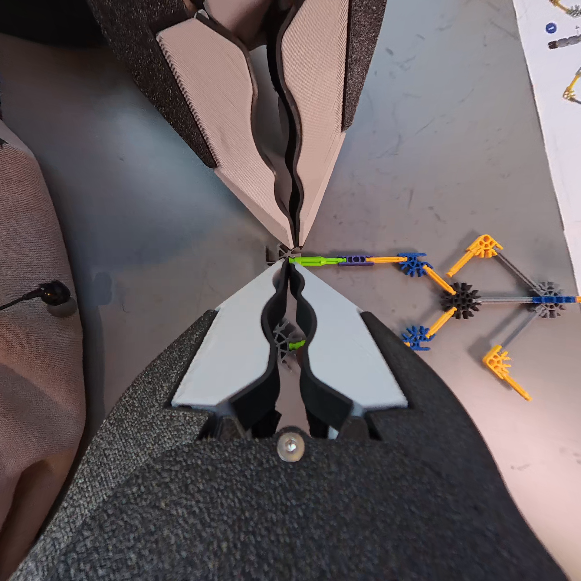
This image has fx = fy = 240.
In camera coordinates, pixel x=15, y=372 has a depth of 12.4 cm.
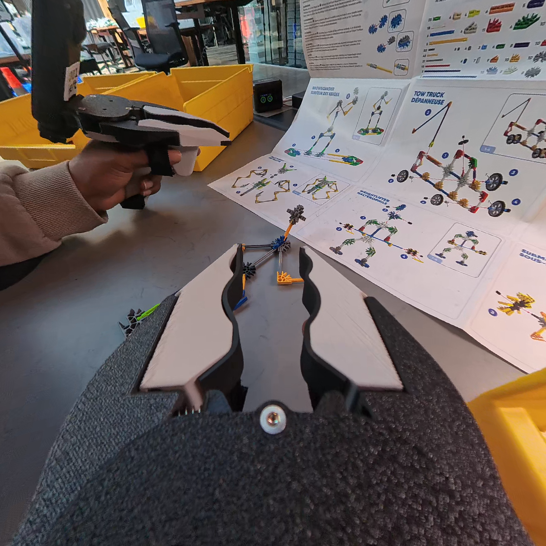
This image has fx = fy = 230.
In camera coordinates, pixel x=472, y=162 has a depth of 26.7 cm.
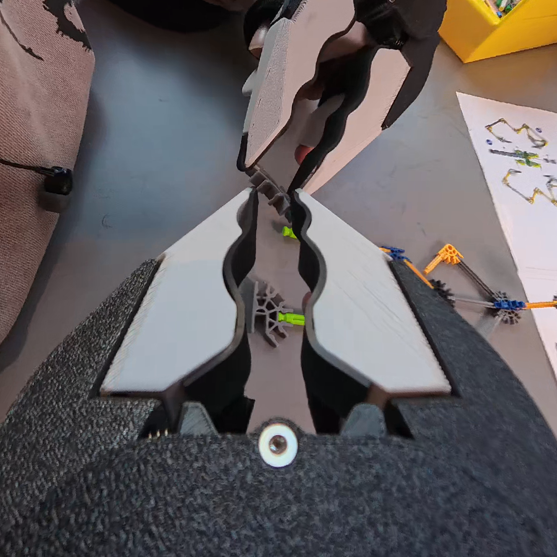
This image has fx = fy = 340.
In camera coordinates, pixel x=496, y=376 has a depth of 7.0 cm.
